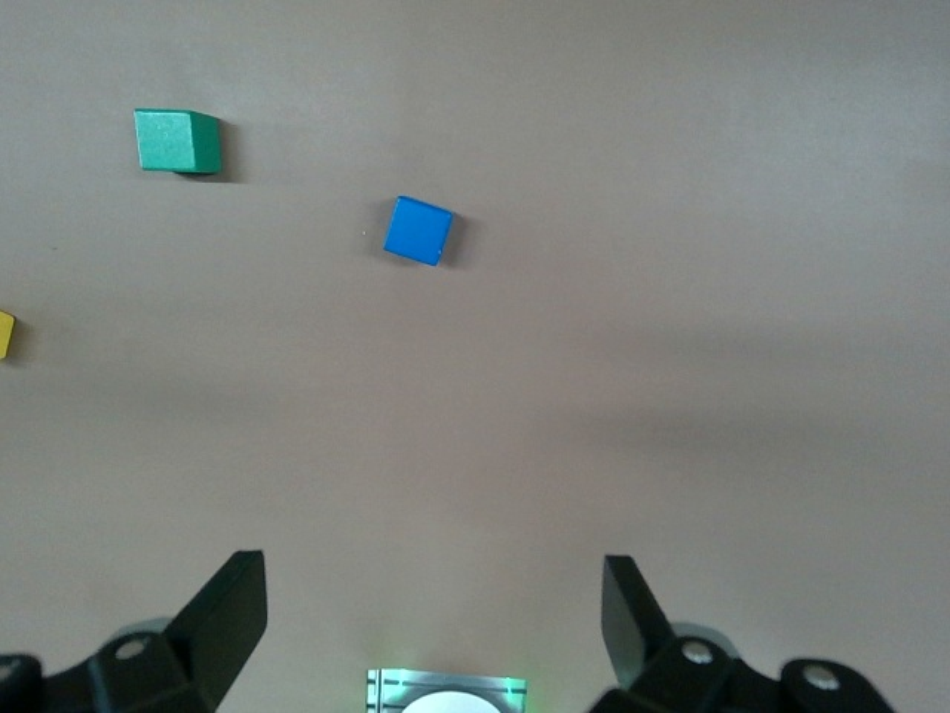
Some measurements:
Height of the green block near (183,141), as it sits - 52 mm
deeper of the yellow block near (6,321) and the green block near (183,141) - the yellow block
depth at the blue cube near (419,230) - 507 mm
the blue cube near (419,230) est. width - 51 mm
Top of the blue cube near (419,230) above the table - 44 mm
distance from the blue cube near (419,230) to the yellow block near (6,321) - 433 mm
